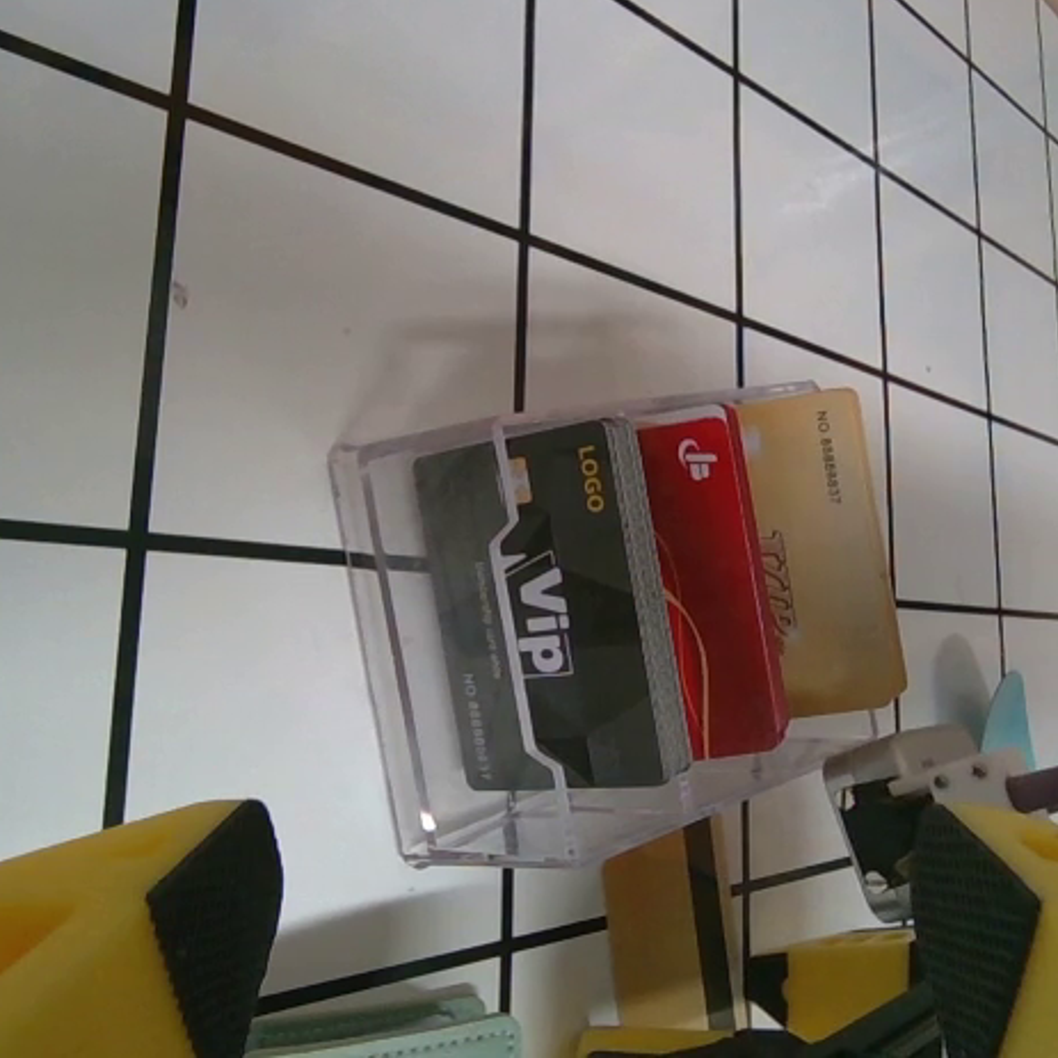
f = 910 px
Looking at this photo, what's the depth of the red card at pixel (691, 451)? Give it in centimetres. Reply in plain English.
Seen from the camera, the red card at pixel (691, 451) lies at a depth of 22.8 cm.
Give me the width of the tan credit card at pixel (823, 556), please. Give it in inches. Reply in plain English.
The physical width of the tan credit card at pixel (823, 556) comes out to 1.3 in.
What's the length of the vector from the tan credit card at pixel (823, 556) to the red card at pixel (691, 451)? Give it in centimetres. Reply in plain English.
The straight-line distance between the tan credit card at pixel (823, 556) and the red card at pixel (691, 451) is 4.7 cm.
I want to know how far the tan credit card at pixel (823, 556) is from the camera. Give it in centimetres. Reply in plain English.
The camera sees the tan credit card at pixel (823, 556) at a depth of 24.0 cm.
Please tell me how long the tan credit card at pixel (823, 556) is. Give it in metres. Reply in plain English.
End to end, the tan credit card at pixel (823, 556) spans about 0.084 m.
